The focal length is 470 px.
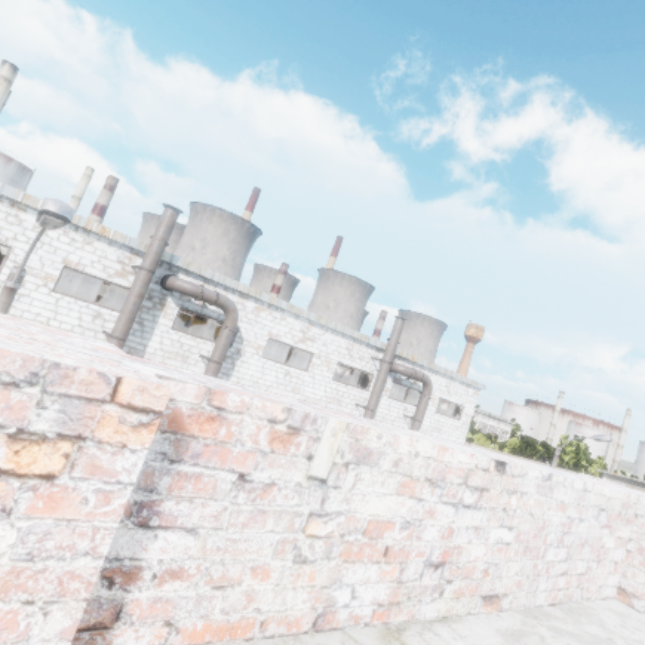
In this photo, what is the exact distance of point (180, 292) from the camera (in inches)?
795

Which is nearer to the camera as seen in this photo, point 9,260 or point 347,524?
point 347,524

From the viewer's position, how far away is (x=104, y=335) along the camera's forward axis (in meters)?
19.8

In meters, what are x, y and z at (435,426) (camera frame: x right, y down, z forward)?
(7.64, 6.90, 31.20)

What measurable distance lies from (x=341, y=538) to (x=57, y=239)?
19.6 meters

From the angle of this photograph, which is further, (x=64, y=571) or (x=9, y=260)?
(x=9, y=260)

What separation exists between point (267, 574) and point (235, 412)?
2.03 feet

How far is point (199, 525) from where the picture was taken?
1.57 meters

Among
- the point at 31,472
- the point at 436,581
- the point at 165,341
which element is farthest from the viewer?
the point at 165,341

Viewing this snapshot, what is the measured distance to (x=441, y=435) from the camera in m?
31.6

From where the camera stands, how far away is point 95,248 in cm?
1918

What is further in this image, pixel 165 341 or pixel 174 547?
pixel 165 341

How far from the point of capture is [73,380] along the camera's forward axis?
1.14 m

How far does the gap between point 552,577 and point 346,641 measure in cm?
173

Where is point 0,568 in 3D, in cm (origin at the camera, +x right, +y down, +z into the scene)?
(-68, 52, 112)

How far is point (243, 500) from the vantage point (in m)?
1.65

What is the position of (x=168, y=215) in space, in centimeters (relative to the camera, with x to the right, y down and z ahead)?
(-591, -420, 1921)

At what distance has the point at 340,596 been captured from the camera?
1.94 meters

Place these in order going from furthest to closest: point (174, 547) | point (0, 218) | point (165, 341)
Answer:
point (165, 341) → point (0, 218) → point (174, 547)

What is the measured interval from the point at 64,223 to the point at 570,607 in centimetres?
928

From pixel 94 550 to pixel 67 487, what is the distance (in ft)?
0.59

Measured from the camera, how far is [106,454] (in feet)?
3.93

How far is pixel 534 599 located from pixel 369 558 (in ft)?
5.01
